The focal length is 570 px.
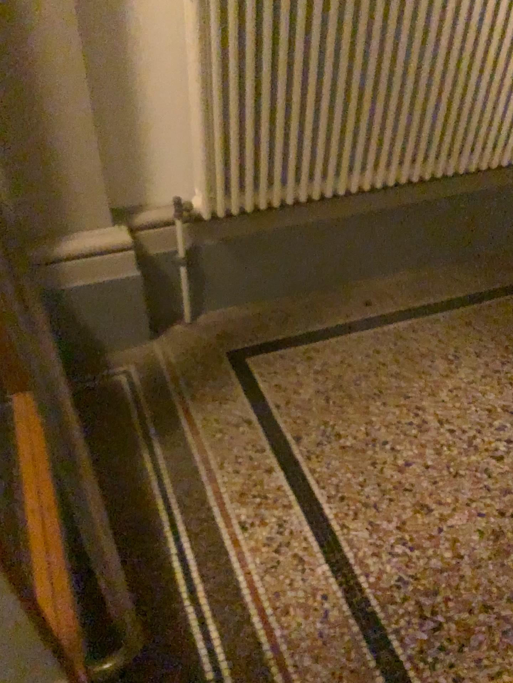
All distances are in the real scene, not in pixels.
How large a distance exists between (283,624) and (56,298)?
1.09 m

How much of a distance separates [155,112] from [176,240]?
0.40m

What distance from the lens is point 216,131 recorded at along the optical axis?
1.61m

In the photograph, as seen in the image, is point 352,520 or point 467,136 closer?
point 352,520

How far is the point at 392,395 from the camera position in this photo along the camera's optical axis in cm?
180

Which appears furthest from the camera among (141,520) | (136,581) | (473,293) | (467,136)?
(473,293)

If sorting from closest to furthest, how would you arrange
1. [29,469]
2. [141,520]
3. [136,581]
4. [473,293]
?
[29,469]
[136,581]
[141,520]
[473,293]

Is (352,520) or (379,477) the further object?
(379,477)

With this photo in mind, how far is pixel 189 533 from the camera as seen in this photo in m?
1.43

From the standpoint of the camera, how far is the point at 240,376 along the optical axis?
185 centimetres

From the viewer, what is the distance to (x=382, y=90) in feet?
5.57

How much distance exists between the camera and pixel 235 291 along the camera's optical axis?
2062 mm

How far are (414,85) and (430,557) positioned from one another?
1.34 m

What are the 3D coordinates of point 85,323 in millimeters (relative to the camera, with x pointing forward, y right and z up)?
(1808, -535, 36)

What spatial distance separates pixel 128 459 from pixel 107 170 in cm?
83

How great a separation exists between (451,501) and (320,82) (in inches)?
47.4

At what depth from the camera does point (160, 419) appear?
1.71m

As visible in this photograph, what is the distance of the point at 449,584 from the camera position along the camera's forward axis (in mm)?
1349

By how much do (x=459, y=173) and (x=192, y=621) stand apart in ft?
5.48

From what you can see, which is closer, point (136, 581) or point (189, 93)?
point (136, 581)

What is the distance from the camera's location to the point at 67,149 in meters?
1.51

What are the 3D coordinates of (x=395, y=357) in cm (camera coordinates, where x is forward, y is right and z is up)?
(193, 47, -8)

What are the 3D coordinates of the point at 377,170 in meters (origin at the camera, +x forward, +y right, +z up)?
(1.88, 0.40, 0.54)
